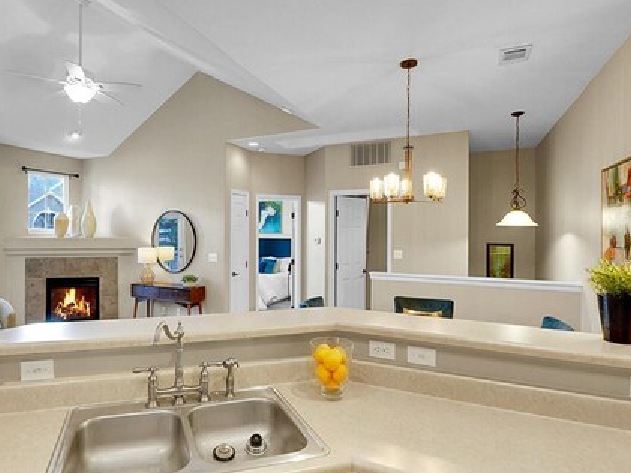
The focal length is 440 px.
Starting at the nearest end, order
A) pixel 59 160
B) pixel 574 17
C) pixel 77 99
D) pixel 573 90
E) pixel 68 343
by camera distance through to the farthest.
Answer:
pixel 68 343 < pixel 574 17 < pixel 77 99 < pixel 573 90 < pixel 59 160

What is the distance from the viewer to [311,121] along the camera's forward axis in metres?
5.19

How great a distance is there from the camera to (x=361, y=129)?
5.54m

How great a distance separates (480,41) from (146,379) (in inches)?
118

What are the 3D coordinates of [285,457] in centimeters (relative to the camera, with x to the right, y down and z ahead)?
(-9, 60, 119)

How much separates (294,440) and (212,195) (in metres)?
4.87

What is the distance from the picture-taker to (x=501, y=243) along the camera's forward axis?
22.8 ft

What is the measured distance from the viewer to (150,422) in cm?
145

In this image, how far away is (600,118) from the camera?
12.4 feet

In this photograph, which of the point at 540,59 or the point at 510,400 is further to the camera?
the point at 540,59

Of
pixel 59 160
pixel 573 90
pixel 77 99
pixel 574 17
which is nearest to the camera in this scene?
pixel 574 17

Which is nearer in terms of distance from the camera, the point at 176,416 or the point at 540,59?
the point at 176,416

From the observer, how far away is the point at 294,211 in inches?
277

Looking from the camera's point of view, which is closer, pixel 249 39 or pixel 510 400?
pixel 510 400

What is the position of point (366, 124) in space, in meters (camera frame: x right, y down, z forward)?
(0.56, -1.34, 5.35)

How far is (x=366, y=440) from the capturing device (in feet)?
4.36

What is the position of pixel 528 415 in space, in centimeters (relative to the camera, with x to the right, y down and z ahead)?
(70, 60, 160)

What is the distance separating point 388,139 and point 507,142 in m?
1.67

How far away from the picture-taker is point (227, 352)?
1.71m

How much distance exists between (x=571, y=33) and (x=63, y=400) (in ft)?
11.8

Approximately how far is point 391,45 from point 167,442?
2.88 m

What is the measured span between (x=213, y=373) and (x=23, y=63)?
14.0 ft

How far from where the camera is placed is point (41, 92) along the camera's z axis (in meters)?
4.58
